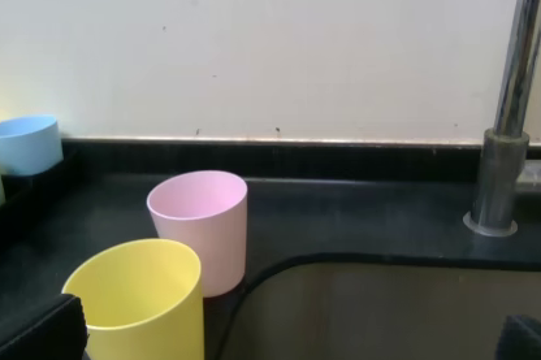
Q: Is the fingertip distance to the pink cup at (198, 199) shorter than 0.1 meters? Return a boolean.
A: False
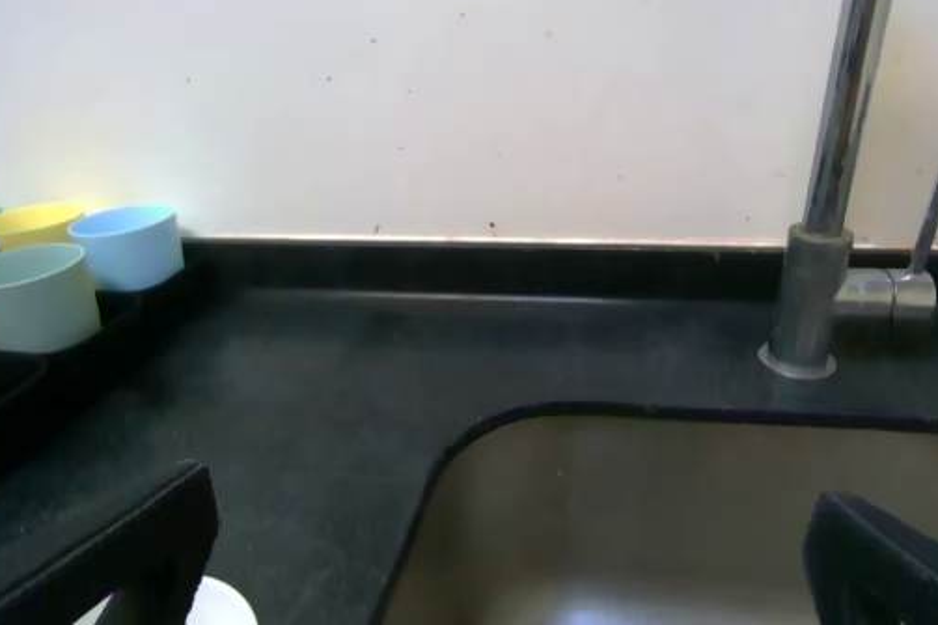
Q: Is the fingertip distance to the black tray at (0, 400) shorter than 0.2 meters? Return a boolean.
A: False
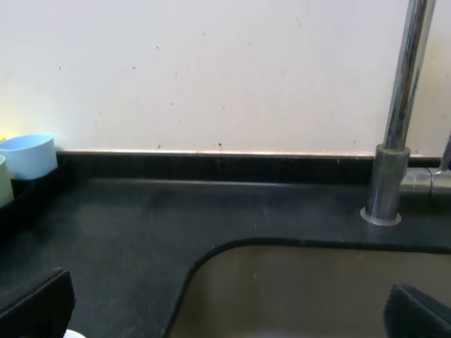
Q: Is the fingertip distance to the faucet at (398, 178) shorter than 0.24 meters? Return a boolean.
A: False
